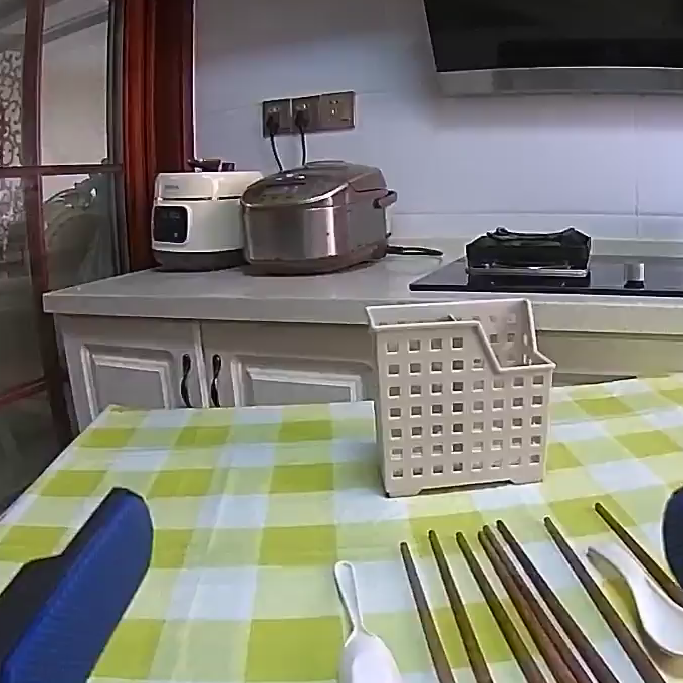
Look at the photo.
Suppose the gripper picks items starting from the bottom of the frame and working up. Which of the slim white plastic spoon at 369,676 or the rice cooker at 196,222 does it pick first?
the slim white plastic spoon
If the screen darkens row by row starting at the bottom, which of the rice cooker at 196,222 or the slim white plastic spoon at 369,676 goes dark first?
the slim white plastic spoon
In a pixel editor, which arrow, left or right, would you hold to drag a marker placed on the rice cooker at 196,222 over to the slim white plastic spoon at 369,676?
right
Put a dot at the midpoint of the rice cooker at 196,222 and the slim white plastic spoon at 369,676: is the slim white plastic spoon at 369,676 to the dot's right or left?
right
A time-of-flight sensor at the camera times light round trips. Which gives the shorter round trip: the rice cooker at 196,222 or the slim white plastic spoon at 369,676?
the slim white plastic spoon
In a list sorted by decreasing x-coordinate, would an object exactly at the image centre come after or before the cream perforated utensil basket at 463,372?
after
